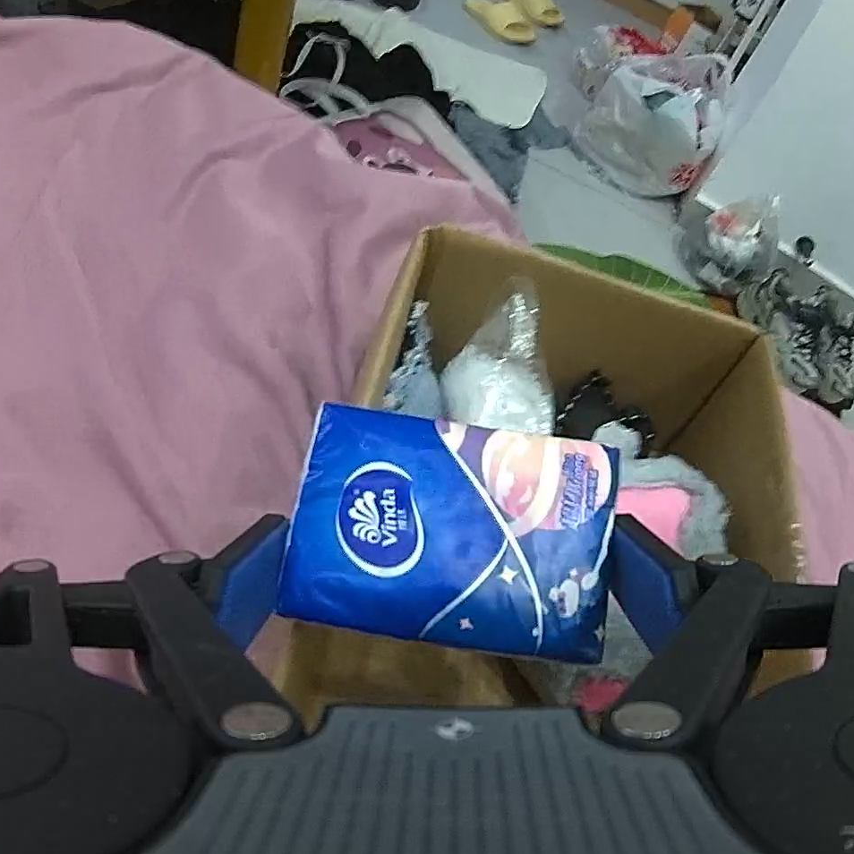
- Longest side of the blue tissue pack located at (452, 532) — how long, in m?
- 0.065 m.
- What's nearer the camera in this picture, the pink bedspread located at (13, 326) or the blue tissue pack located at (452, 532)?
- The blue tissue pack.
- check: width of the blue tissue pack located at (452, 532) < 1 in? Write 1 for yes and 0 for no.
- 0
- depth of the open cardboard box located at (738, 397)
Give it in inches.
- 10.5 in.
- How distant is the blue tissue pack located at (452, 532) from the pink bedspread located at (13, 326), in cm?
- 24.5 cm.
